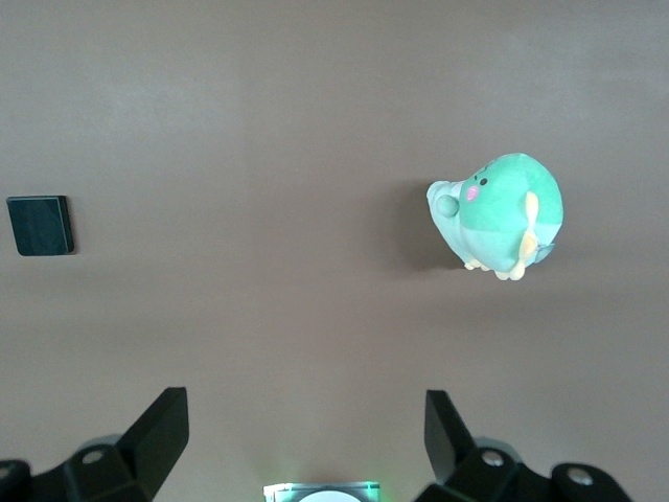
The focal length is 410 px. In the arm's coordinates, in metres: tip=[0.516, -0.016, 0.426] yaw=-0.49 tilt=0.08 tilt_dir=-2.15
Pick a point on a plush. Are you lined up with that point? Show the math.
Plush: at (498, 219)
Where the gripper would land: (328, 234)
Offset right in the picture: about 0.175 m
Offset up in the picture: about 0.041 m
Picture right, in the arm's axes = (cos(yaw), sin(yaw)) = (cos(-0.49), sin(-0.49)) = (0.882, -0.471)
Picture up, in the arm's axes = (-sin(yaw), cos(yaw)) = (0.471, 0.882)
Move = offset right * picture right + offset up * picture up = 0.175 * (0.882, -0.471) + 0.041 * (0.471, 0.882) = (0.174, -0.046) m
New position = tip + move = (0.516, -0.016) + (0.174, -0.046) = (0.690, -0.062) m
Length of the move = sqrt(0.174^2 + (-0.046)^2) = 0.180 m
Lined up (within 0.02 m)? 0.180 >= 0.02, so no
